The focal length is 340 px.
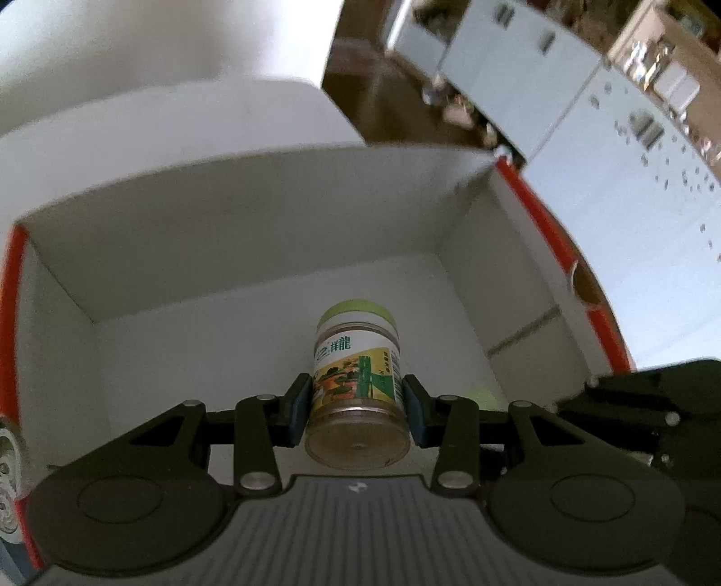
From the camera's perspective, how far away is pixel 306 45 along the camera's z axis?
2.829ft

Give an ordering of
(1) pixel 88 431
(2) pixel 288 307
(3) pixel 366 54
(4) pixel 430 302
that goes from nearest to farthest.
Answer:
(1) pixel 88 431 < (2) pixel 288 307 < (4) pixel 430 302 < (3) pixel 366 54

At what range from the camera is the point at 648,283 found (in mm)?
1165

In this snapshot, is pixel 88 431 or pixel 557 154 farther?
pixel 557 154

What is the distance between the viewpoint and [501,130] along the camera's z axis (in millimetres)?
1717

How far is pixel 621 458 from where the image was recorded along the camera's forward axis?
0.178ft

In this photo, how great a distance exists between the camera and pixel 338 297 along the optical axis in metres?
0.254

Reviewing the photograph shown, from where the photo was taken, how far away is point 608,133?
44.40 inches

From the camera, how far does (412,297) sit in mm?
270

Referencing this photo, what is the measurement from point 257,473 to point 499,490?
0.165ft

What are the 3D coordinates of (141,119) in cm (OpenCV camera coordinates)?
(-25.0, -20.7, 28.7)

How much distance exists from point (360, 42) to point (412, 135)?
133.7 cm

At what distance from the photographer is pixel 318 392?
0.402 ft

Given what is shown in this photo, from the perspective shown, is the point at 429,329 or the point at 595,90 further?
the point at 595,90

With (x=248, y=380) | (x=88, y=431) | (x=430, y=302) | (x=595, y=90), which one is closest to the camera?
(x=88, y=431)

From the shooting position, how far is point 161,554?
0.037m

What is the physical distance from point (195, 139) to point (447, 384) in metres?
0.334

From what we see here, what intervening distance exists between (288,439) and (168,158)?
30.4 centimetres

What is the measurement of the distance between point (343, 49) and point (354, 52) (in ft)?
0.302

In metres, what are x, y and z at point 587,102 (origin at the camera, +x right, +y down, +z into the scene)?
(1.118, -0.968, 1.158)

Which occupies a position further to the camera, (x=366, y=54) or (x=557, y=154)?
(x=366, y=54)

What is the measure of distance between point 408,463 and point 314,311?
0.125 m

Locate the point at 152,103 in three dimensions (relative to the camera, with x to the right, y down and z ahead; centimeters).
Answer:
(-25.2, -24.0, 30.3)
